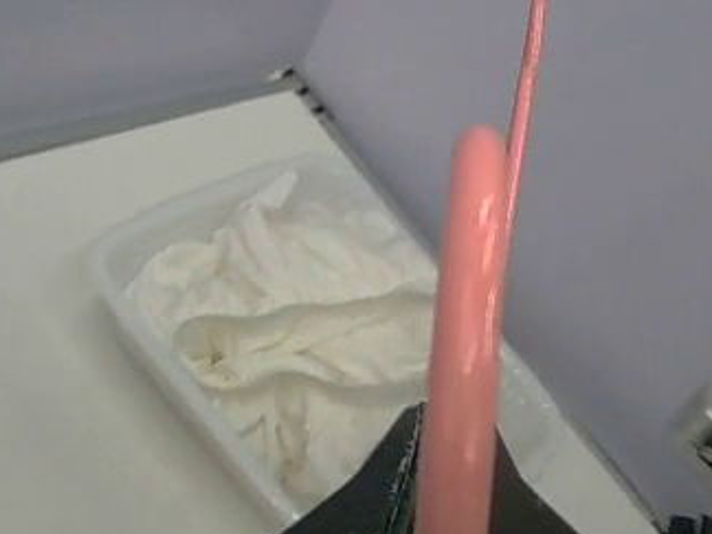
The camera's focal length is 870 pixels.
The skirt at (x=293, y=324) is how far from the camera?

0.663 m.

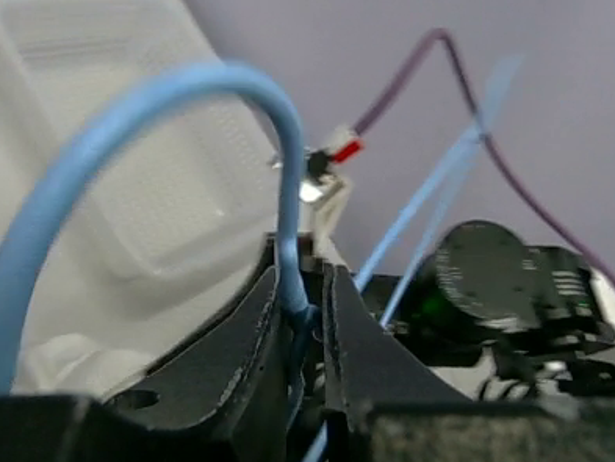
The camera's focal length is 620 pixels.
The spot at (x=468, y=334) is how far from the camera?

0.325 m.

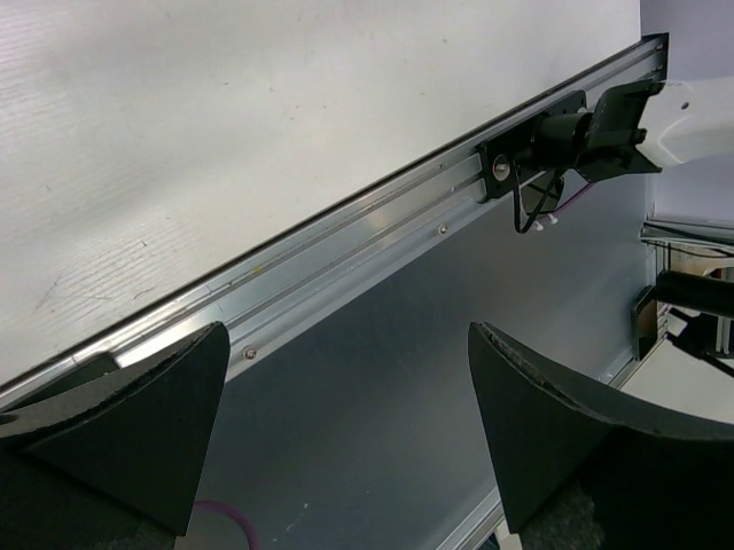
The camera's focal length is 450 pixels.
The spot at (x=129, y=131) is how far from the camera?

0.306 m.

